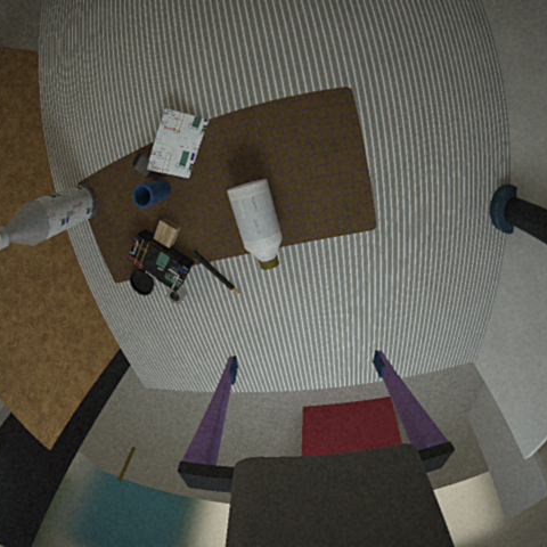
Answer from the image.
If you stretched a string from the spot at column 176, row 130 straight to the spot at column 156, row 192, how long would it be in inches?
4 inches

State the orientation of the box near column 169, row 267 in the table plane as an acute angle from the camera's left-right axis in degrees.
33°

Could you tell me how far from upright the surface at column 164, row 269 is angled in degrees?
90°

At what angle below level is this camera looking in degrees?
63°

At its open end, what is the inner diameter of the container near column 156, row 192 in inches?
1 inch

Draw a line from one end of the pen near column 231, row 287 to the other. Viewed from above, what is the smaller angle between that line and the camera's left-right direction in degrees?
45°

